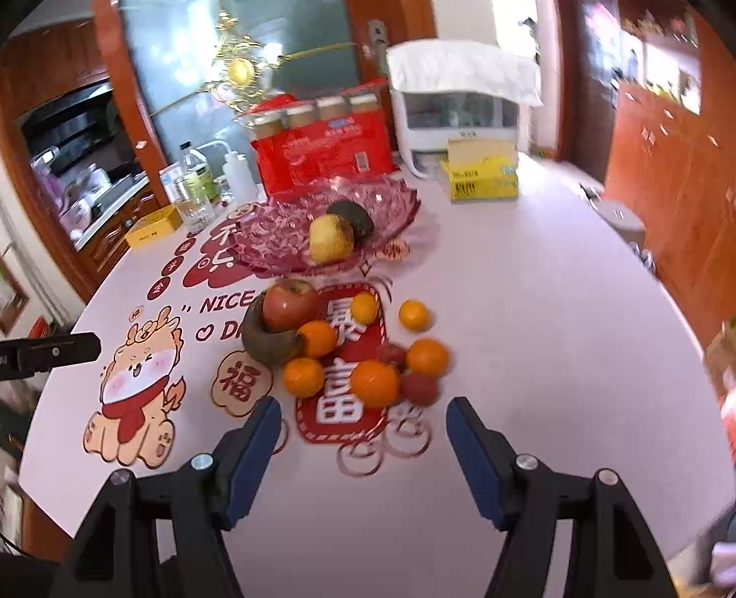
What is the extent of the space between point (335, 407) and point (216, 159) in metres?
0.72

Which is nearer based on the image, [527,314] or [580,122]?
[527,314]

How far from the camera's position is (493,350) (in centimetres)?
29.1

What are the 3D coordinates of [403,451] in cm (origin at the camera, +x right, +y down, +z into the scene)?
(3.1, 12.9, 23.3)

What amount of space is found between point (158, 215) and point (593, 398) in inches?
38.42

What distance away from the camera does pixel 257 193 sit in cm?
70.3

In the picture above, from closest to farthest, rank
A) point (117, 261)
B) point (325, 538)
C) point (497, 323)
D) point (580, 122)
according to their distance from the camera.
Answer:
point (325, 538) < point (497, 323) < point (117, 261) < point (580, 122)

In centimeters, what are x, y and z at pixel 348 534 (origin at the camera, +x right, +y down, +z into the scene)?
(-1.5, 18.5, 18.7)

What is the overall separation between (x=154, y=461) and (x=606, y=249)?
69.4 centimetres

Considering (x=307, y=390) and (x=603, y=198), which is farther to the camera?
(x=603, y=198)

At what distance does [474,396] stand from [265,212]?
0.42 meters

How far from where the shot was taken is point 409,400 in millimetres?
252

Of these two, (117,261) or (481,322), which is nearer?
(481,322)

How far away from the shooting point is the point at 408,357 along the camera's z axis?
10.69 inches

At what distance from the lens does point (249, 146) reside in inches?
28.02

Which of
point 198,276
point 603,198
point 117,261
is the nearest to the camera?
point 198,276

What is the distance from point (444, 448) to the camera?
0.23 meters

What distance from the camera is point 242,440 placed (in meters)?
0.08

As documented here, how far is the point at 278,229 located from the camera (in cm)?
47.9

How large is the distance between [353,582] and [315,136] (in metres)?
0.68

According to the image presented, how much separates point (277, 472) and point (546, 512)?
0.804ft

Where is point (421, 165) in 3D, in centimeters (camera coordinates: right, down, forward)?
(11.1, -27.8, 57.8)

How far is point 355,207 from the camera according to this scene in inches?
17.11
